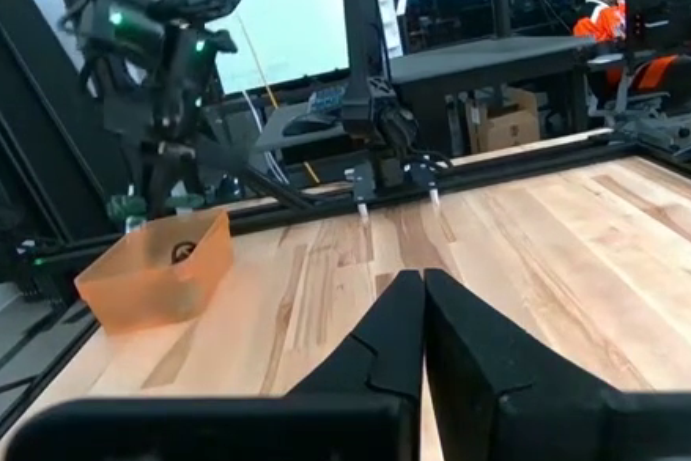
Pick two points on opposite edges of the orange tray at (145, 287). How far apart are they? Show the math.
Physical size ≈ 17.7 cm
Opposite edges: (78, 288), (232, 257)
Apparent size = √((232 - 78)² + (288 - 257)²) = 157 px
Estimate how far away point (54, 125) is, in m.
2.707
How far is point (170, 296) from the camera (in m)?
0.515
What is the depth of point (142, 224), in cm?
67.2
